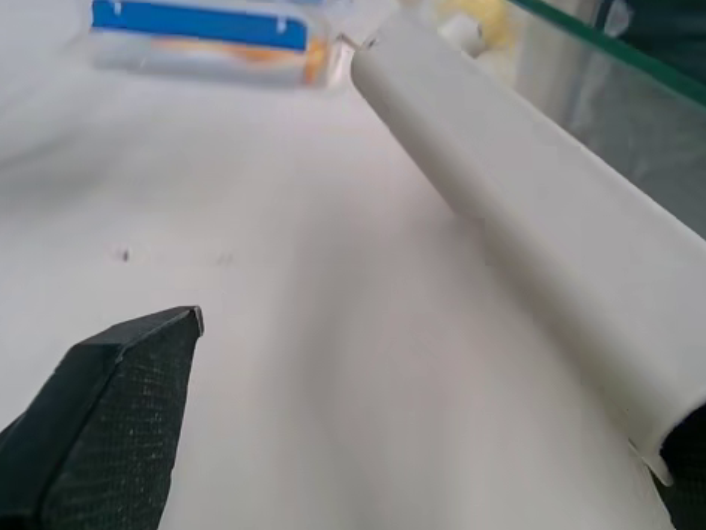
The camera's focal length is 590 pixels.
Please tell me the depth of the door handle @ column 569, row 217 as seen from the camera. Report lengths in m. 0.086 m.
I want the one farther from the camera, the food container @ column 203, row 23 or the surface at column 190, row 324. The food container @ column 203, row 23.
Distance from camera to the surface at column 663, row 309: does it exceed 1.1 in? Yes.
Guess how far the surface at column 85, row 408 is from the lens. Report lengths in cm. 6.5 cm.
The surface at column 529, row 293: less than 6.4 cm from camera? No.
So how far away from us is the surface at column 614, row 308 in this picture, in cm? 7.4 cm.
